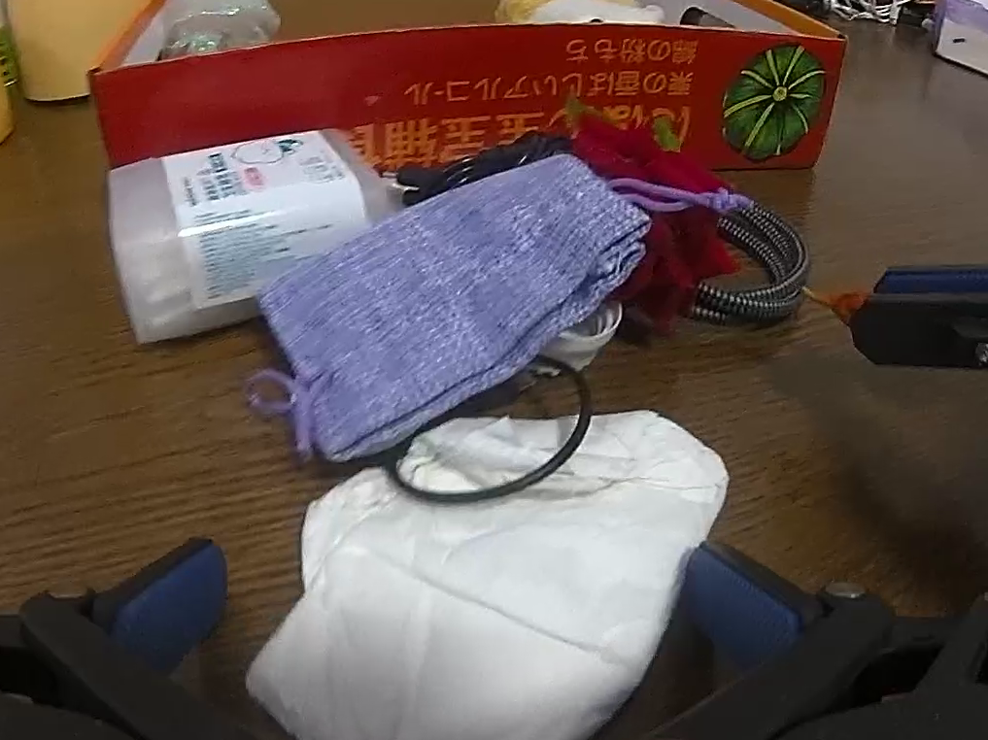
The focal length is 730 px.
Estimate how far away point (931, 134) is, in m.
0.39
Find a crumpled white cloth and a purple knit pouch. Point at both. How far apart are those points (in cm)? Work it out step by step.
Crumpled white cloth: at (512, 578), depth ≈ 14.1 cm
Purple knit pouch: at (454, 306), depth ≈ 17.2 cm
Difference in the image plane ≈ 5.8 cm
Depth difference = 17.2 - 14.1 = 3.1 cm
Straight-line distance = √(difference in the image plane² + depth difference²) = √(5.8² + 3.1²) = 6.6 cm
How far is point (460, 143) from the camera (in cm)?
27.9
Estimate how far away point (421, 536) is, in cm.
15.0
